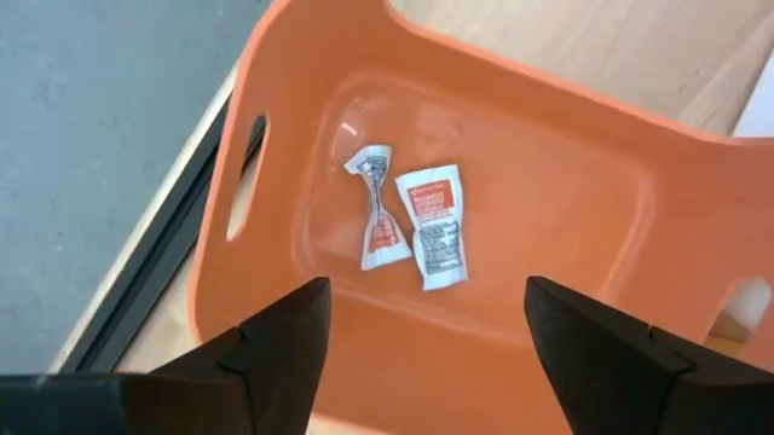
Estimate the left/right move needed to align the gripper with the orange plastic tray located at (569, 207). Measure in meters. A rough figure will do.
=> right 0.08
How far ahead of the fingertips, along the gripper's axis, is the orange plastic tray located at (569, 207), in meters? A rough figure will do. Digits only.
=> 0.09
